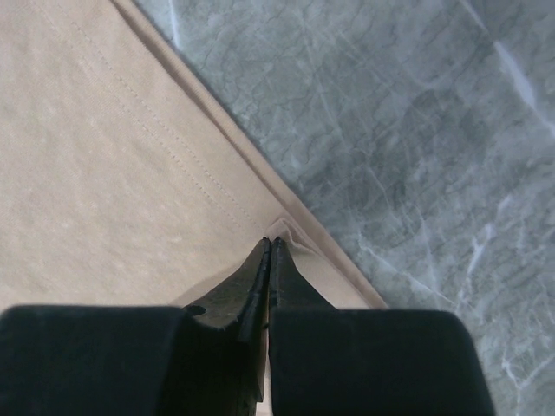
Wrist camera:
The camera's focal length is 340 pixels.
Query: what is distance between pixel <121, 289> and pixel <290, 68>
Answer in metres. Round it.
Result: 0.13 meters
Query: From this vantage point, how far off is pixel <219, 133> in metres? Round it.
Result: 0.14 meters
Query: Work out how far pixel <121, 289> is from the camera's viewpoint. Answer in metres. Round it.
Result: 0.16 meters
